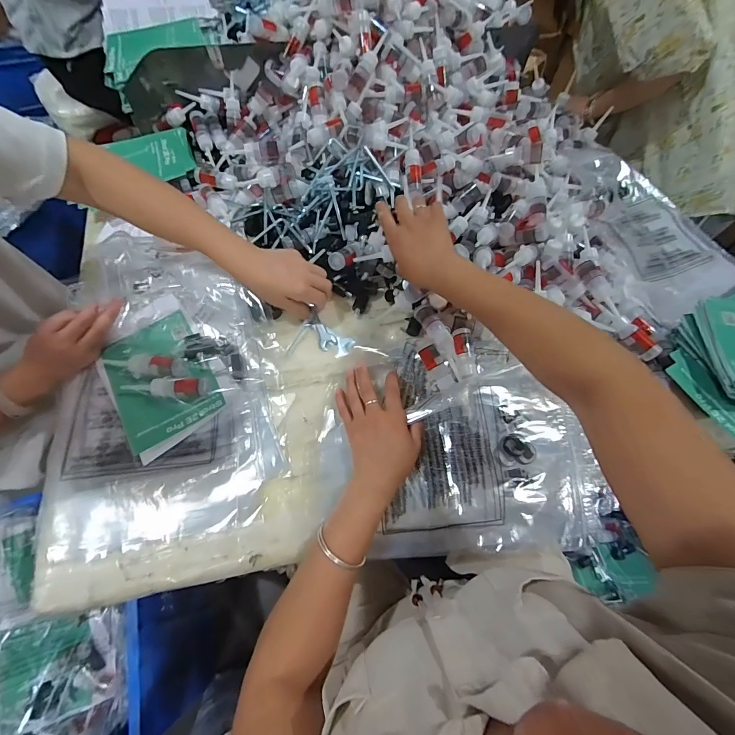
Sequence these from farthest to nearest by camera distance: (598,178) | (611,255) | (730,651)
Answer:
(598,178)
(611,255)
(730,651)

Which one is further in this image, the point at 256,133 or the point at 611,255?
the point at 256,133

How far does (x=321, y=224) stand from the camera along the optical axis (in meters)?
0.57

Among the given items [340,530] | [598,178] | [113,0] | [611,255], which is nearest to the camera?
[340,530]

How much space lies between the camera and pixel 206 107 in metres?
0.69

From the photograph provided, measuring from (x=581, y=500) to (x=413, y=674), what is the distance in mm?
328

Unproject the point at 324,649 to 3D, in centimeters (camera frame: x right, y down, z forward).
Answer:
(-4.2, 27.6, 35.3)

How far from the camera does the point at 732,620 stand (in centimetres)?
19.3

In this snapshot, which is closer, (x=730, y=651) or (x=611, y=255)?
(x=730, y=651)

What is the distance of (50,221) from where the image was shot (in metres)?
1.20

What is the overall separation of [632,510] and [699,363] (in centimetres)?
35.0

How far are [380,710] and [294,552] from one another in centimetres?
20.9

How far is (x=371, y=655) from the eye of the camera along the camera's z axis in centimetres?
29.4

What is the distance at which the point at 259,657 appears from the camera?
0.35 metres

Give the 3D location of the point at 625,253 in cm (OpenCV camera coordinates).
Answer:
(40.0, -17.6, 56.1)

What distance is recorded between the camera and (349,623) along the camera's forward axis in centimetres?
48.9

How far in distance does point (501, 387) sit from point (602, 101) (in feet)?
2.29

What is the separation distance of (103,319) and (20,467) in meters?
0.34

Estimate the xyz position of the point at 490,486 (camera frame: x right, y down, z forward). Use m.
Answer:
(0.157, 0.152, 0.460)

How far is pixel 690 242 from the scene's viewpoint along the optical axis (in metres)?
0.62

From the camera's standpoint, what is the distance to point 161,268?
20.57 inches

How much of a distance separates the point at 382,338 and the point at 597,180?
1.679 feet

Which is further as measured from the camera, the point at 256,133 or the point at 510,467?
the point at 256,133
